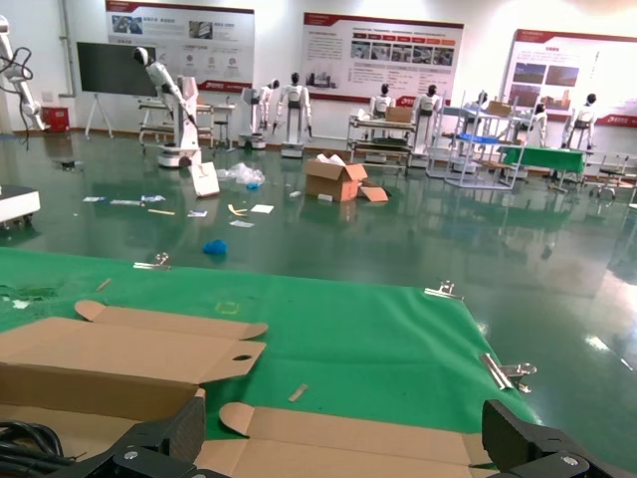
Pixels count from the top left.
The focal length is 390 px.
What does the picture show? A table with a green cover and cardboard packaging stands in a large room with white robots, posters and litter on a shiny floor.
am i right that the spot at pixel column 61, row 42 is further from camera than the spot at pixel column 405, row 279 yes
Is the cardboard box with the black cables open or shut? The box is open.
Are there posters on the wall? Yes, there are posters on the back wall.
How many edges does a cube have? A cube has twelve edges.
Tell me which of the spot at pixel column 278, row 120 and the spot at pixel column 347, row 301 sits nearer to the lens. the spot at pixel column 347, row 301
Say whether the spot at pixel column 75, row 111 sits closer to the lens than the spot at pixel column 372, row 298 does. no
Estimate the camera's range to the lid seen at column 398, row 438. roughly 1.4 feet
